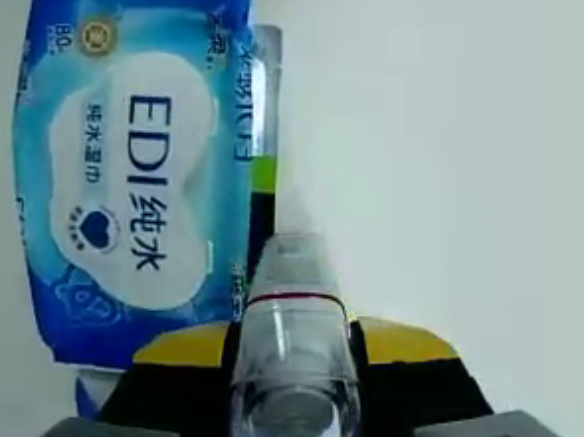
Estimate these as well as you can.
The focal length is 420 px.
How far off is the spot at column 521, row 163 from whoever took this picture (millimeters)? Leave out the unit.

200

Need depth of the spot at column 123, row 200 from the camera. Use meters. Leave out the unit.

0.163

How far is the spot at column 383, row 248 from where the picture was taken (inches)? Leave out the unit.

8.2

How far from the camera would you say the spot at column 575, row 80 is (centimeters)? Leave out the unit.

19.1

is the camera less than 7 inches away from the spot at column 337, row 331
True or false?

True

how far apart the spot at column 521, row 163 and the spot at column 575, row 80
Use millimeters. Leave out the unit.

63

